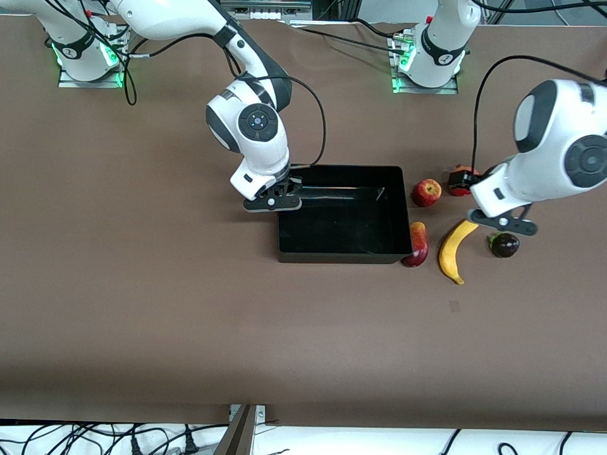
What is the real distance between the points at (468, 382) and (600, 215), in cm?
60.7
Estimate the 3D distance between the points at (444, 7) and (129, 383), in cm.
120.7
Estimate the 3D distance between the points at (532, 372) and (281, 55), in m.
1.097
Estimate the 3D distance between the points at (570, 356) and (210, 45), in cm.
130.3
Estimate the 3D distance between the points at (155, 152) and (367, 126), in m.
0.622
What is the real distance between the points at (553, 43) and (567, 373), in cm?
101.1
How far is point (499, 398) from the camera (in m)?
0.977
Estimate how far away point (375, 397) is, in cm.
97.7
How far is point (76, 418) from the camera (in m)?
0.958
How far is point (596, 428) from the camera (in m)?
0.956
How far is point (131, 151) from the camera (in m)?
1.187
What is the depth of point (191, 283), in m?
1.065
